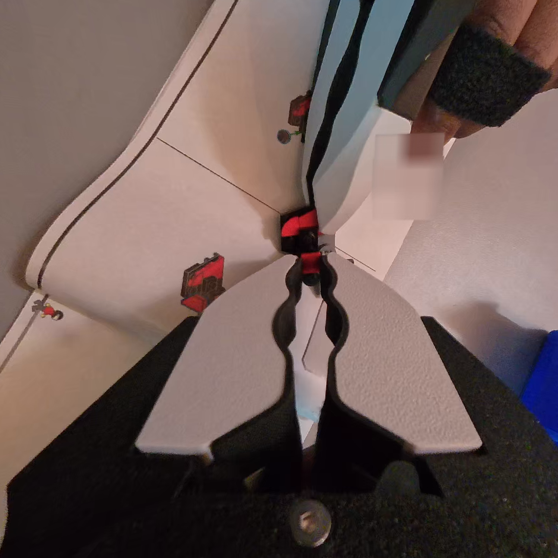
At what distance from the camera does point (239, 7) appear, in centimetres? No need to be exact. Around 16 centimetres.
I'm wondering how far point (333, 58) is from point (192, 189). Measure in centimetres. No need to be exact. Around 8 centimetres.
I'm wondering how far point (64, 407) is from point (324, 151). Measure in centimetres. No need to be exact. Around 14 centimetres.
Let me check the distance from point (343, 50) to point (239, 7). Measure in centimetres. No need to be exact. Around 6 centimetres.
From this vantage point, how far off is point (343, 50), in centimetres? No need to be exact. Around 13 centimetres.
